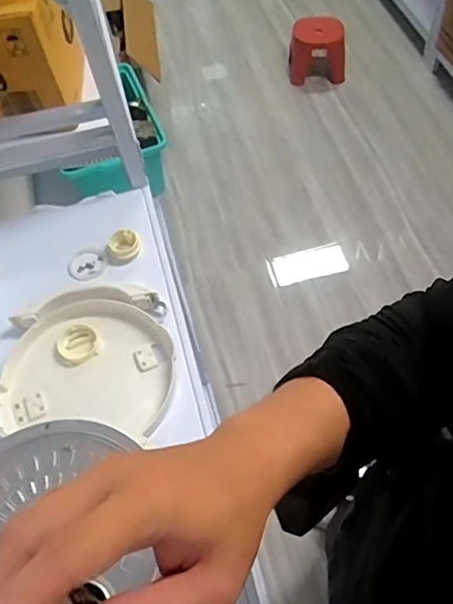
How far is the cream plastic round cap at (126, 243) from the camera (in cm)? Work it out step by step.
Endpoints: (106, 246), (141, 246)
Real span ≈ 5.0 cm
Apparent span = 141 - 106 = 35 px
Focal length ≈ 550 px
Distance = focal length * real span / apparent span = 550 * 5.0 / 35 = 78.6 cm
